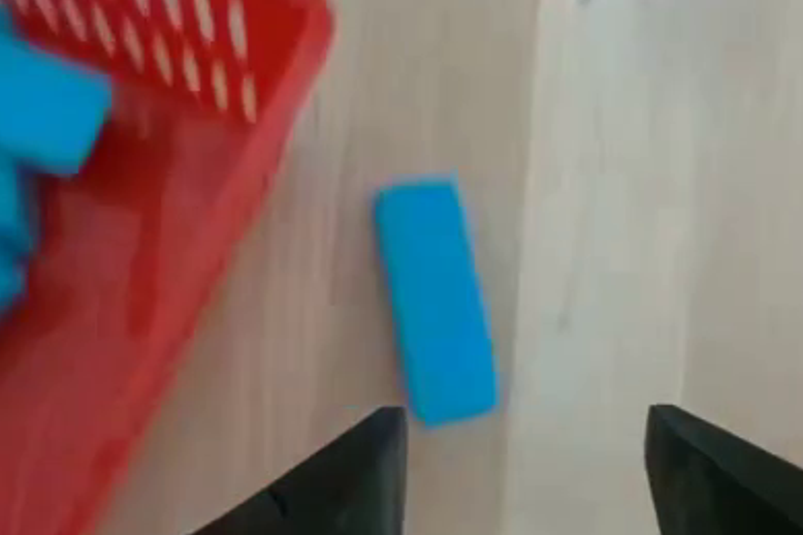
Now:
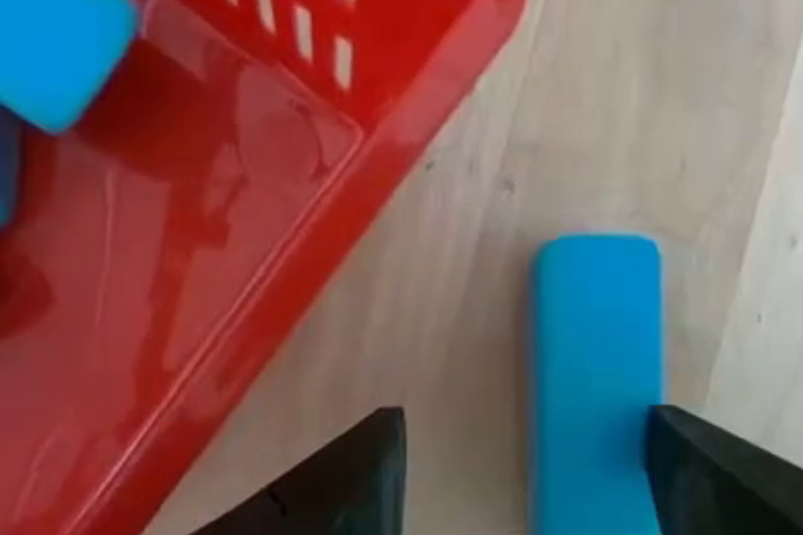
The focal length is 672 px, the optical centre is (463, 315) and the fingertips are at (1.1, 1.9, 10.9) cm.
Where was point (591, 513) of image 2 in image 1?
[443, 370]
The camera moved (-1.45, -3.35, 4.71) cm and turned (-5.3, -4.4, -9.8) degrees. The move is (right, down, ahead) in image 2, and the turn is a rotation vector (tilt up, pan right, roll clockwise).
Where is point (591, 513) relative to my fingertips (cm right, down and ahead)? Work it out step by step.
In image 1: (443, 370)
Lens distortion: small
With the camera's turn undone = (443, 370) rotated by (5.3, 4.4, 9.8) degrees = (491, 308)
Shift in y = 308 - 513 = -205 px
Pixels from centre = 308 - 315 = -7 px
Depth = (focal length * move down - pixels from centre * move ahead) / shift = (672 * (-3.35) - (-7) * 4.71) / (-205) = (-2251.2 - (-32.97)) / (-205) = -2218.23 / (-205) = 10.8 cm
Right of the camera = (x - centre x) * depth / focal length = (591 - 463) * 10.8 / 672 = 2.1 cm
Down from the camera = (y - centre y) * depth / focal length = (513 - 315) * 10.8 / 672 = 3.2 cm
Offset = (right, down, depth) - fingertips = (2.1, 3.2, 10.8) - (1.1, 1.9, 10.9) = (1.0, 1.3, -0.1) cm
Is that point where the fingertips would close? maybe
